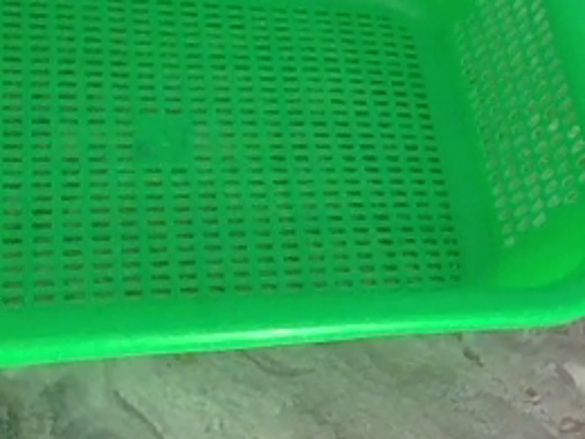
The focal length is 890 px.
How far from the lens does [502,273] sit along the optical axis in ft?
1.39

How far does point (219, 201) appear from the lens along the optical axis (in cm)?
42.2

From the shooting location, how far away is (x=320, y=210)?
430 millimetres

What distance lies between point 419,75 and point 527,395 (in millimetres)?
183

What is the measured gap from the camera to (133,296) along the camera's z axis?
394 mm

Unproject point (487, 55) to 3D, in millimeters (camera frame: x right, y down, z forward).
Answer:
(101, -86, 452)

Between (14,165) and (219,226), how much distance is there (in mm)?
91

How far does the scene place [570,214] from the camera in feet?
1.25

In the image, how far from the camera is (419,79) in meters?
0.48

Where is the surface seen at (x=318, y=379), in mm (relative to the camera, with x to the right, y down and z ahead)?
(12, 71, 397)

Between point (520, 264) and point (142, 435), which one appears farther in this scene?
point (520, 264)

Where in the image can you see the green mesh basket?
(163, 41)

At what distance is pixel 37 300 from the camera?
38.5 cm

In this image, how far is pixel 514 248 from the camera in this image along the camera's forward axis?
0.42 m

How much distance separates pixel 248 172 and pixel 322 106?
0.184 ft

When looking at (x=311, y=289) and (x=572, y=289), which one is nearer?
(x=572, y=289)

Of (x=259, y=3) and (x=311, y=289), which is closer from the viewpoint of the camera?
(x=311, y=289)

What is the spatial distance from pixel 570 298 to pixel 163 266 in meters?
0.18
